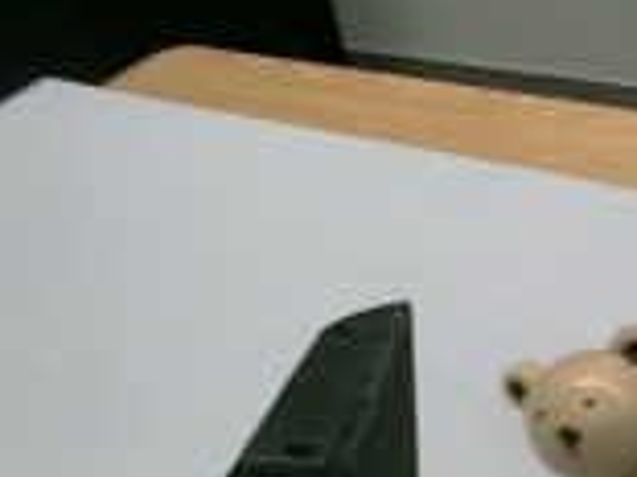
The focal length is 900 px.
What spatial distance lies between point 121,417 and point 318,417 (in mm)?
278

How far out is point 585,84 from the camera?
1.597 metres

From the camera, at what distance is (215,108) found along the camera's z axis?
0.587 meters

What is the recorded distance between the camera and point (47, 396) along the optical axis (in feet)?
1.200

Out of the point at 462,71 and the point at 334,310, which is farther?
the point at 462,71

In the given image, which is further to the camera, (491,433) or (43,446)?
(43,446)

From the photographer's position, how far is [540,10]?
1564mm

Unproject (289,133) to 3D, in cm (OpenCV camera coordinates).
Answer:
(-1.3, -5.5, 49.3)

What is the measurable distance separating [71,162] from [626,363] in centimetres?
42.2

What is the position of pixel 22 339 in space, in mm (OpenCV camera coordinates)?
(-118, 43, 403)

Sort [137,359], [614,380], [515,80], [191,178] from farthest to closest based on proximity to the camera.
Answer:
[515,80] → [191,178] → [137,359] → [614,380]

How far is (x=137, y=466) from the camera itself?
1.050 feet

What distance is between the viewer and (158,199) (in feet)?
1.547

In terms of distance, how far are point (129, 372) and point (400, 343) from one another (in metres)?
0.282

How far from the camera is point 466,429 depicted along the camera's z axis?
0.945ft

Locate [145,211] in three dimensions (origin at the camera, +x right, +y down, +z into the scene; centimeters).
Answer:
(-7.9, -1.2, 46.4)

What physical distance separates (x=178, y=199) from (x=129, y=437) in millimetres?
160

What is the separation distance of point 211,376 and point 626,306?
15.6 centimetres

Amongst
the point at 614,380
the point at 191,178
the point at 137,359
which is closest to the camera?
the point at 614,380

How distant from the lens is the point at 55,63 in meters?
1.382

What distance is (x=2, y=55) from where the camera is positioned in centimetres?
131.7

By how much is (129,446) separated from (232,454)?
4.0 centimetres

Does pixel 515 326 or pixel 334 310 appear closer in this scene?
pixel 515 326
